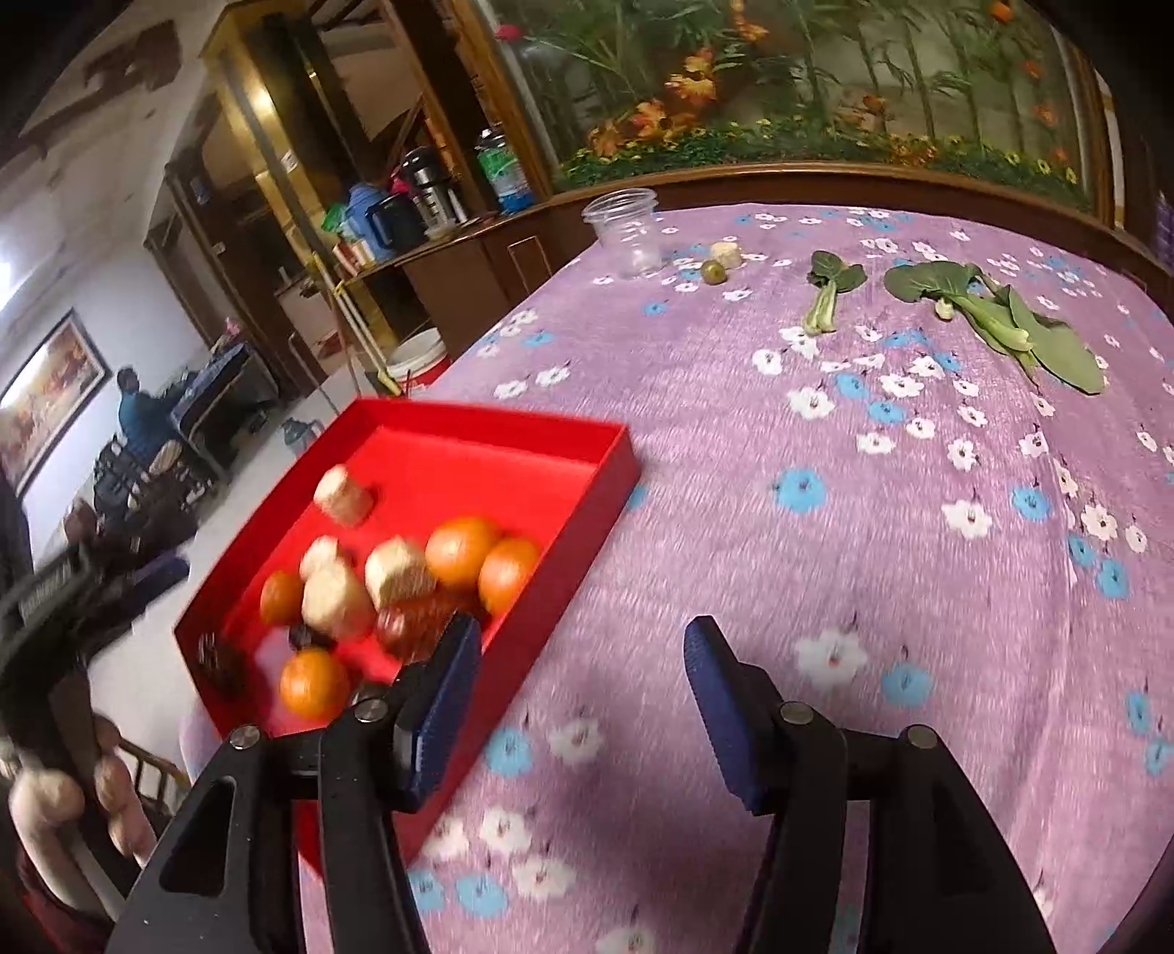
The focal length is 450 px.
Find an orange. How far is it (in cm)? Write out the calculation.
Position in the image: (507, 568)
Edges: (485, 606), (523, 538)
Apparent size = √((523 − 485)² + (606 − 538)²) = 78 px
Real size ≈ 3.2 cm
Distance = focal length × real size / apparent size = 450 × 3.2 / 78 = 18.5 cm
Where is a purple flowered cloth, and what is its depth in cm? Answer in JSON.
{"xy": [919, 534], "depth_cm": 15.3}
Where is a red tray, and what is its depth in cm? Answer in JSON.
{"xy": [548, 478], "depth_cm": 24.4}
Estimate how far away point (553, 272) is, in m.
1.391
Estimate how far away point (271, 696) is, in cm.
19.5
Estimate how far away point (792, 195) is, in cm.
88.2
